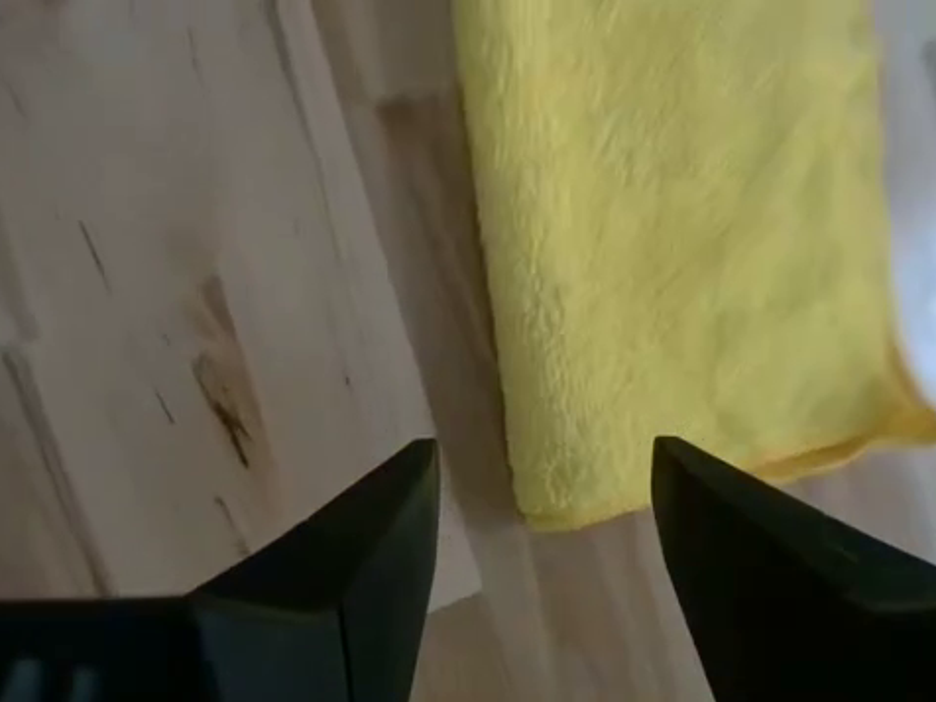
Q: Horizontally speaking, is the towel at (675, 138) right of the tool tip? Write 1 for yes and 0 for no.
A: 1
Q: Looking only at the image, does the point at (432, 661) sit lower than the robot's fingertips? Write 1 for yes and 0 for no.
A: 1
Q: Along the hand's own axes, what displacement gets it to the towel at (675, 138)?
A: 0.051 m to the right, 0.049 m up, 0.130 m forward
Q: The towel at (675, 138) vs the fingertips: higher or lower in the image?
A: higher
